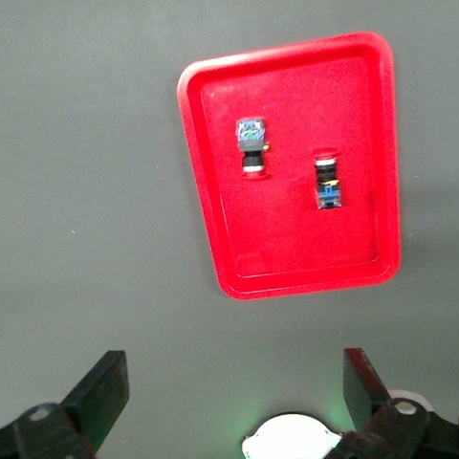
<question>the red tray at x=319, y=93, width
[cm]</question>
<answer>26.7 cm.</answer>
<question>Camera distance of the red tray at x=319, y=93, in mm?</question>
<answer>479 mm.</answer>
